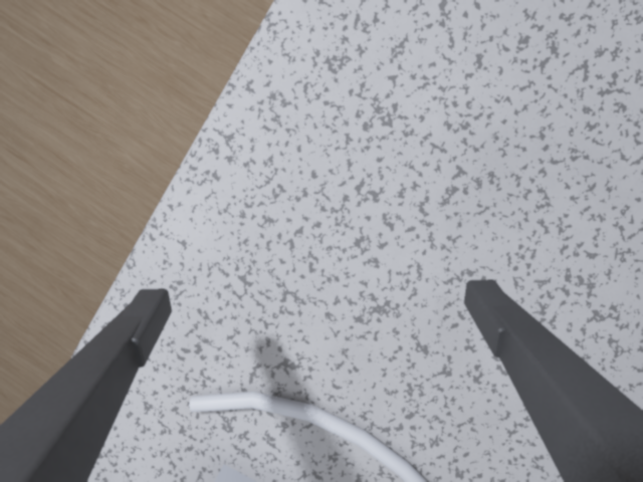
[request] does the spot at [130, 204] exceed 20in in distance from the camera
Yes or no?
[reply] Yes.
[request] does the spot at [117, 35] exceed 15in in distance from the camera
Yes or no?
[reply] Yes.
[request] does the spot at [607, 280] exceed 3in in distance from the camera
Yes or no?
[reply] Yes.
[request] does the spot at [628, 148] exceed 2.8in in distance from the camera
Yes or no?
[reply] Yes.
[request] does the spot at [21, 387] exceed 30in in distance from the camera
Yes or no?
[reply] Yes.
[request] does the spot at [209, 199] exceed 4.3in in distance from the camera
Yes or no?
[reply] Yes.
